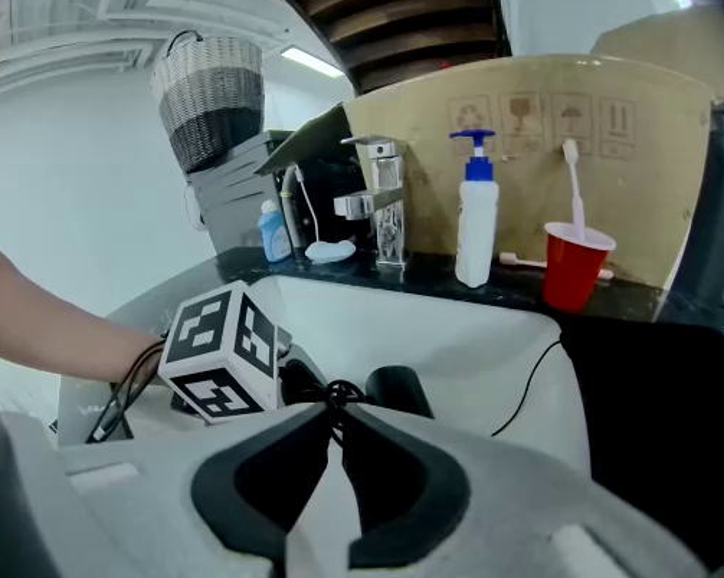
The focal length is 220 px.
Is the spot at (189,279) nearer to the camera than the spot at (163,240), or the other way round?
the spot at (189,279)
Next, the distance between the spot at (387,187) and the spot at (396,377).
23.0 centimeters
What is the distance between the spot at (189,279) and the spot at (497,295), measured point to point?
55.4 centimeters
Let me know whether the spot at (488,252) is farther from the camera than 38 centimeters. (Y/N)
N
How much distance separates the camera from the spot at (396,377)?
24.7 centimeters
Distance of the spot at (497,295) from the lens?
23.1 centimeters
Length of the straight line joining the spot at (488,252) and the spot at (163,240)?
227.8 centimeters
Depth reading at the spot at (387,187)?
25.8 centimeters
